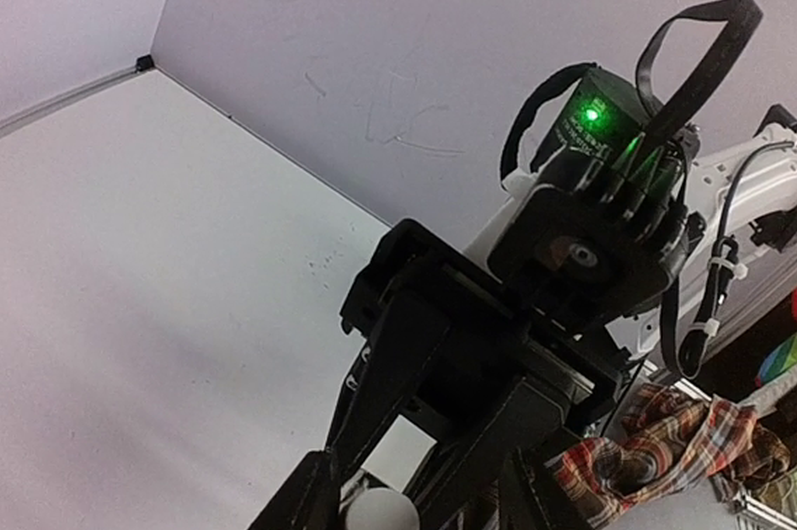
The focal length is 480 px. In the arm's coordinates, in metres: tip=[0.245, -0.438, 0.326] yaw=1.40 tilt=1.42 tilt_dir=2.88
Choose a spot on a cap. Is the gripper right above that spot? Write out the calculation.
Cap: pixel (379, 519)
Spot straight below the gripper: (392, 492)
Offset right in the image ≈ -0.002 m
Offset up in the image ≈ -0.006 m
Image right, in the arm's axes = (cos(yaw), sin(yaw)) = (cos(1.40), sin(1.40)) = (0.170, 0.985)
Image up, in the arm's axes = (-sin(yaw), cos(yaw)) = (-0.985, 0.170)
Move = offset right * image right + offset up * image up = -0.002 * (0.170, 0.985) + (-0.006) * (-0.985, 0.170) = (0.006, -0.003) m
New position = tip + move = (0.245, -0.438) + (0.006, -0.003) = (0.251, -0.441) m
Distance to move = sqrt(0.006^2 + (-0.003)^2) = 0.007 m
Lined up (within 0.02 m)? 0.007 < 0.02, so yes
